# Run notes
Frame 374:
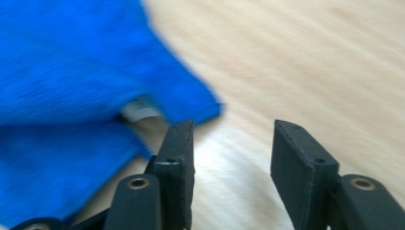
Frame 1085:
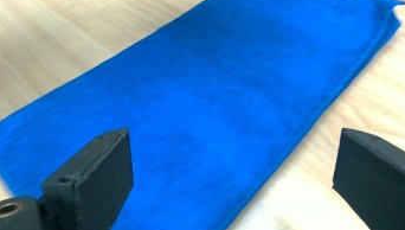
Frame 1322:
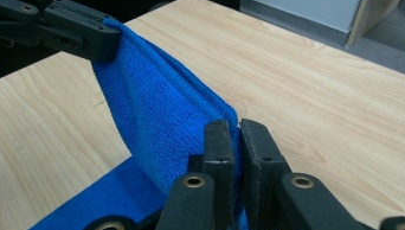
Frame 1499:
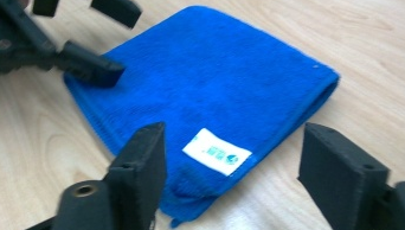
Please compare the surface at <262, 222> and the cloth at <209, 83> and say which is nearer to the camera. the surface at <262, 222>
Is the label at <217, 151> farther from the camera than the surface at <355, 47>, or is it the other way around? the surface at <355, 47>
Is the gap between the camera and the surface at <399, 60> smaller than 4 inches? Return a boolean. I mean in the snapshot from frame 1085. false
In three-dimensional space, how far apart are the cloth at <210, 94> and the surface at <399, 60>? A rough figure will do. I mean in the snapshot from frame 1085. 6 inches
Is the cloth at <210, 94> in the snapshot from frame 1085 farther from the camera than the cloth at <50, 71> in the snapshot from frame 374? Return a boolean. true
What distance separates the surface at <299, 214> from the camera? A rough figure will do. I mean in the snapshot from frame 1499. 5 inches
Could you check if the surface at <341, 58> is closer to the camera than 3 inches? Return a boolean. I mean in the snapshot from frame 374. false
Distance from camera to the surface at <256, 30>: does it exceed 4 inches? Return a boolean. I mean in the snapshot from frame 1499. true
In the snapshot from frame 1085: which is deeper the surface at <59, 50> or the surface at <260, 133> the surface at <59, 50>
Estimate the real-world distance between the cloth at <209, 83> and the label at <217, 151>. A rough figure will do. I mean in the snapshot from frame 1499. 2 inches
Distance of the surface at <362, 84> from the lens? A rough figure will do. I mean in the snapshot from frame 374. 6 inches
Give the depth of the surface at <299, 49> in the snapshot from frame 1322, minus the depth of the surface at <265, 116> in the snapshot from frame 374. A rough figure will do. 9 inches
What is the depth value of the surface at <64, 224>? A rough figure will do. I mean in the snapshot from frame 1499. 2 inches
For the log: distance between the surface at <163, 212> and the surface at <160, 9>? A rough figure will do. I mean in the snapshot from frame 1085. 8 inches
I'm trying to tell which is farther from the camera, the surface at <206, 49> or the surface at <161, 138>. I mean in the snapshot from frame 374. the surface at <206, 49>
